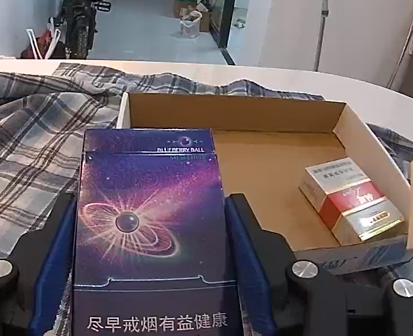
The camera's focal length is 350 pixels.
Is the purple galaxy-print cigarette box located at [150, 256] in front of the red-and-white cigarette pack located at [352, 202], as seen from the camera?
Yes.
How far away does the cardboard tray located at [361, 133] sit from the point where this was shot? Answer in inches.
Looks like 13.0in.
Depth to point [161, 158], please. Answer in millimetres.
About 123mm.
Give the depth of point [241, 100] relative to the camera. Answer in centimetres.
The camera is 33.8cm from point [241, 100].
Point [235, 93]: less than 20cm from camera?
No.
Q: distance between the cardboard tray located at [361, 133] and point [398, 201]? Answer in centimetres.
About 8.9cm apart.
